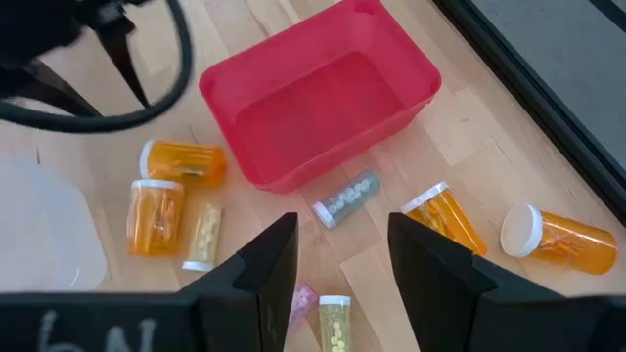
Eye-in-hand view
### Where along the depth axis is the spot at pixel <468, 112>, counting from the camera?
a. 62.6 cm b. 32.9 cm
b.

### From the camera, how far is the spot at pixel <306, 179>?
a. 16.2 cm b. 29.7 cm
b.

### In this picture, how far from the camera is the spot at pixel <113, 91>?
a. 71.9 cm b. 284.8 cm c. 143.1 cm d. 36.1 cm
d.

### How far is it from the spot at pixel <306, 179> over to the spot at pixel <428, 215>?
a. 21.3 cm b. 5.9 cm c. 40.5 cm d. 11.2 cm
d.

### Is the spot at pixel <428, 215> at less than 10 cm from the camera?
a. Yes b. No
b.

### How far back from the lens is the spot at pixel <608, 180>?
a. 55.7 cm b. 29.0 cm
b.

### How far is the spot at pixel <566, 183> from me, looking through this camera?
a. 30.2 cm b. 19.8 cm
a.

